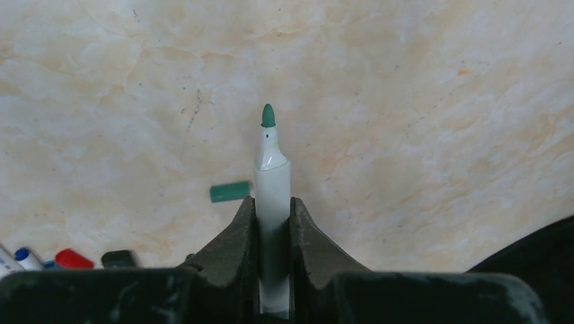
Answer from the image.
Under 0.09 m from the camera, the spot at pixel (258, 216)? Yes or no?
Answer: no
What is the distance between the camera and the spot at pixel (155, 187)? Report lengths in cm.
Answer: 24.6 cm, roughly.
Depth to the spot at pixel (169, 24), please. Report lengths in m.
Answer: 0.174 m.
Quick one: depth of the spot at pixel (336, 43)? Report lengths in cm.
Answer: Looks like 19.8 cm.
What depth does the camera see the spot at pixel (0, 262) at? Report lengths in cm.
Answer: I'd say 25.5 cm.
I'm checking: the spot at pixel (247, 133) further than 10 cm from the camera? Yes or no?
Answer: yes
